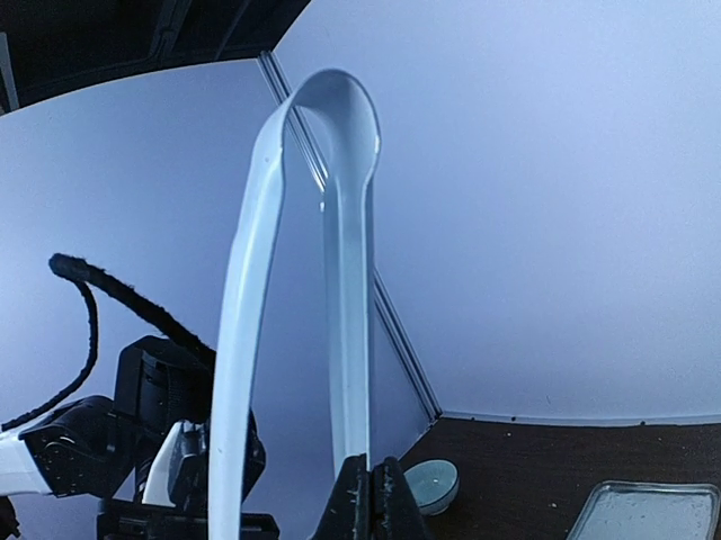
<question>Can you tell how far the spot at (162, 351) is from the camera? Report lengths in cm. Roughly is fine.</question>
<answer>22 centimetres.</answer>
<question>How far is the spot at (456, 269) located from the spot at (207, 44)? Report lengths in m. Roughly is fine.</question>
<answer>3.06 metres.</answer>
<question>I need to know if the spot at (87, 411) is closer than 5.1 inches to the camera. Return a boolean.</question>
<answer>False</answer>
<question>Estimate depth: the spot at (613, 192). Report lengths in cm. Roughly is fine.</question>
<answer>43 centimetres.</answer>
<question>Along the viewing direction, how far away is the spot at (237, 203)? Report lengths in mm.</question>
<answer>683 millimetres.</answer>
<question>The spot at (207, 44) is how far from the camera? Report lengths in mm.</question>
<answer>2611 millimetres.</answer>
